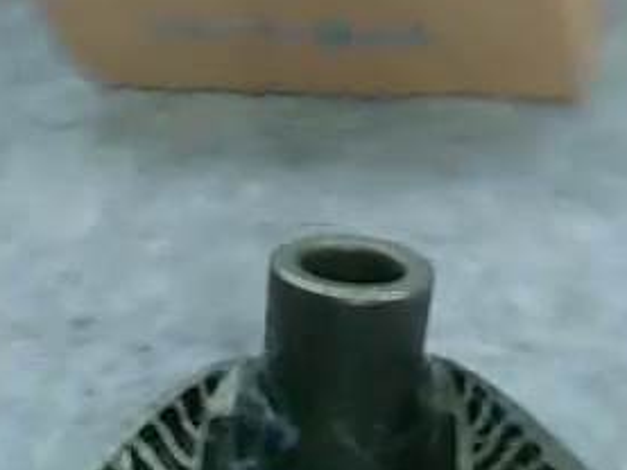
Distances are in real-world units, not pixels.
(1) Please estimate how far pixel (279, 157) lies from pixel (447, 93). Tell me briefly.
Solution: About 5.1cm.
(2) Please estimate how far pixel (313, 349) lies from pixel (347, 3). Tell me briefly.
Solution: About 17.1cm.
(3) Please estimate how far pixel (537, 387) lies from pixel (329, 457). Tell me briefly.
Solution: About 12.8cm.
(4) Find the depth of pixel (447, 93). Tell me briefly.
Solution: 28.0cm, roughly.
